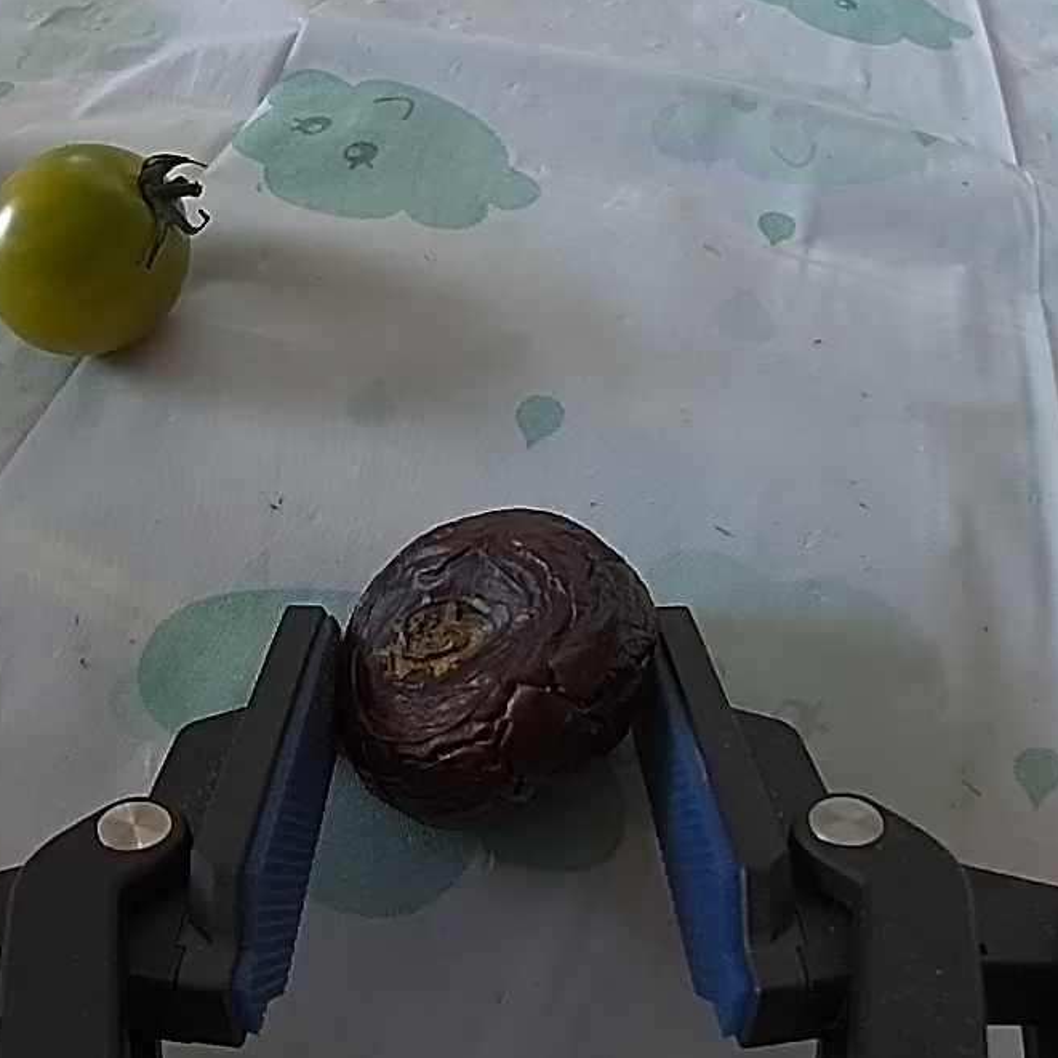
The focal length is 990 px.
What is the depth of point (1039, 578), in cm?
13.3
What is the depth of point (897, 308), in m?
0.169
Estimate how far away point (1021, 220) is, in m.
0.186
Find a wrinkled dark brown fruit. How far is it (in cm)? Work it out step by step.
Location: (501, 647)
Opposite edges: (343, 743), (635, 573)
Apparent size = sqrt((635 - 343)**2 + (743 - 573)**2) = 338 px
Actual size ~ 3.8 cm
Depth = focal length * actual size / apparent size = 990 * 3.8 / 338 = 11.1 cm
